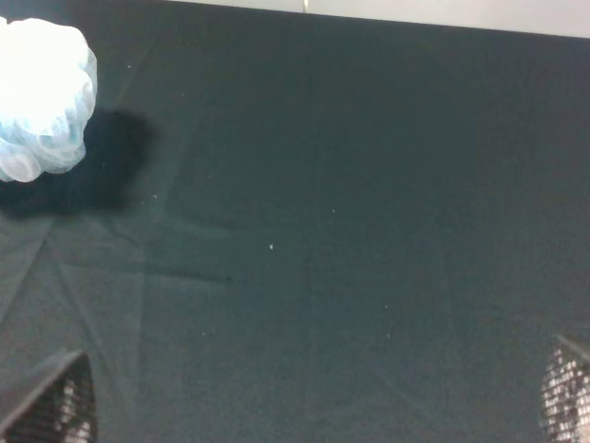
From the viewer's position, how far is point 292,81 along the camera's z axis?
57.5cm

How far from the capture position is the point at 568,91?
571 millimetres

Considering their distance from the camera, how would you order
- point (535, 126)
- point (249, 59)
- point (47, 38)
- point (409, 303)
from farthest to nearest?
point (249, 59) > point (535, 126) > point (47, 38) > point (409, 303)

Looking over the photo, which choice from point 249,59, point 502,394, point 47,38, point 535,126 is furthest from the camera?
point 249,59

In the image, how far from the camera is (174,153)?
507mm

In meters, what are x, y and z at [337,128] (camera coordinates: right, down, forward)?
(0.039, -0.085, 0.531)

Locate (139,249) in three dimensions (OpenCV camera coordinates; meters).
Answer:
(-0.118, 0.021, 0.439)

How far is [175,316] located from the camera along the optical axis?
0.404m

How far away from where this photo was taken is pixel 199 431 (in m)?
0.354

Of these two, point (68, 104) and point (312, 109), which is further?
point (312, 109)

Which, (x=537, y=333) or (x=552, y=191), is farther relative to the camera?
(x=552, y=191)

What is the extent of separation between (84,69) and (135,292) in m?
0.185

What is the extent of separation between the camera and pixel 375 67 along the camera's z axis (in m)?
0.591

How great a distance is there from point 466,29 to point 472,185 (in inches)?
9.29

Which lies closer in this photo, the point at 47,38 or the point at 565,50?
the point at 47,38

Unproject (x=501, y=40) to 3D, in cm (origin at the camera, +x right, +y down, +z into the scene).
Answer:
(22.0, -19.4, 62.5)

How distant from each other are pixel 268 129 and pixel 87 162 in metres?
0.159

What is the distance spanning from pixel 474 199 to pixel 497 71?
18.3cm

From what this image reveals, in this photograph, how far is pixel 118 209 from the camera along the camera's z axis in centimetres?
46.4

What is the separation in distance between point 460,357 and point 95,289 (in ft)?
0.845

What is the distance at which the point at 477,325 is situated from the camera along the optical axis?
15.85 inches

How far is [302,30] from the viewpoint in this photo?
24.84 inches

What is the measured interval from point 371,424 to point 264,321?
9.8 centimetres
